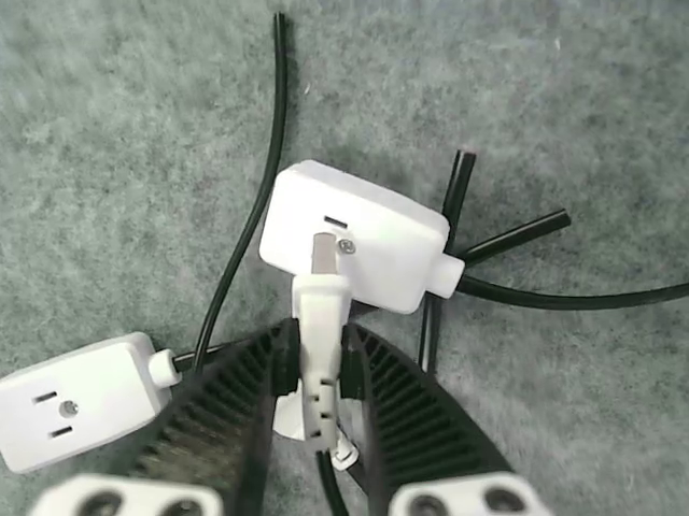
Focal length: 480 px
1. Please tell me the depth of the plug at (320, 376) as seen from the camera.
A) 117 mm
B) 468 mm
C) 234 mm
A)
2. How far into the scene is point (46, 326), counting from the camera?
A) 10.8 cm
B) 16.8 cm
B)
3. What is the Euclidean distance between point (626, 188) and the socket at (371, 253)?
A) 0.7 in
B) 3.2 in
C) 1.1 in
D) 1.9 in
B)
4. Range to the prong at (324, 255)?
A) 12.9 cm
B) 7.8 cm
A)
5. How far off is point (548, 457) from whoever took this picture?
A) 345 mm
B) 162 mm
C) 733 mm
B)
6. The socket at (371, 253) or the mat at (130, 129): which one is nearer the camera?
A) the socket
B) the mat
A)
